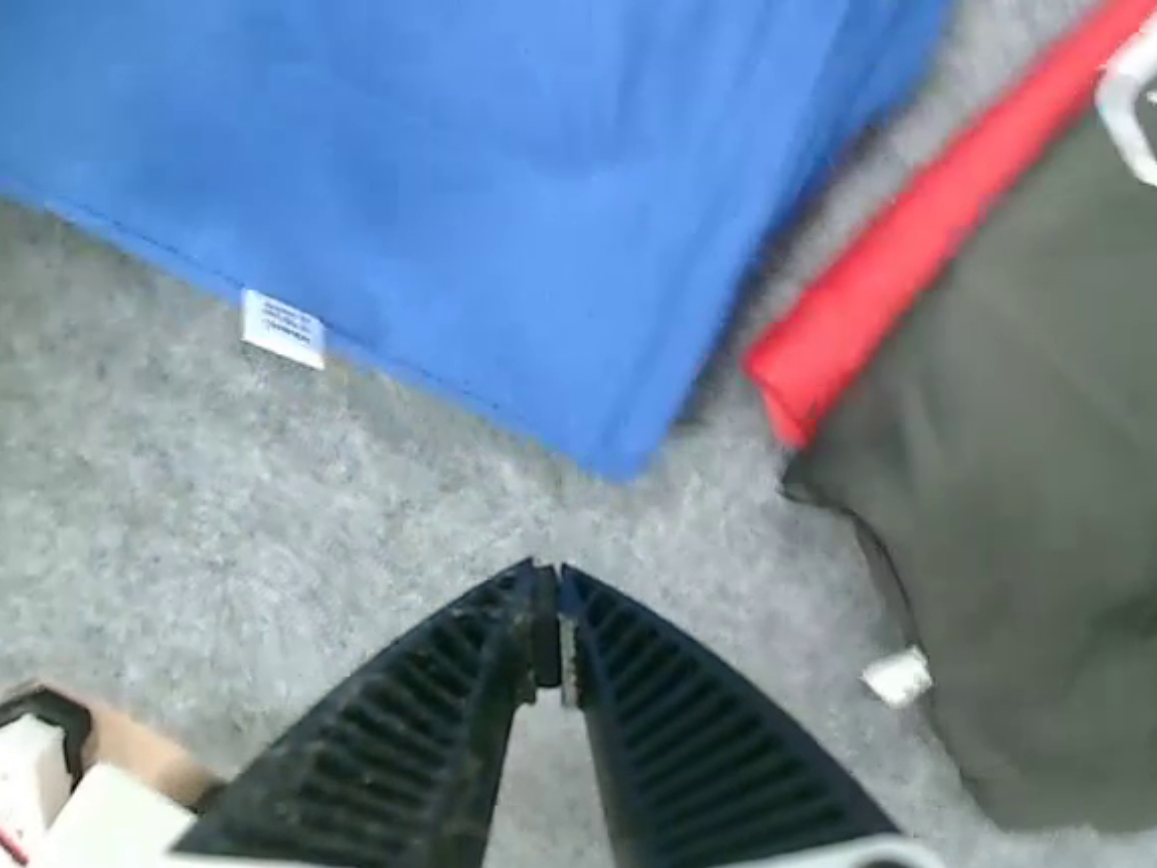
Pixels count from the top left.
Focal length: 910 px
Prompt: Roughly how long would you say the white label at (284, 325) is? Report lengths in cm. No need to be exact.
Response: 2 cm

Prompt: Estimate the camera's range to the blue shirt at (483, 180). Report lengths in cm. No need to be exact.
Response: 19 cm

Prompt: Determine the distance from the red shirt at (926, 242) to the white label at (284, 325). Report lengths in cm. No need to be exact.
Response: 14 cm

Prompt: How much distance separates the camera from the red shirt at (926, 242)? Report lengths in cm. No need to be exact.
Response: 19 cm

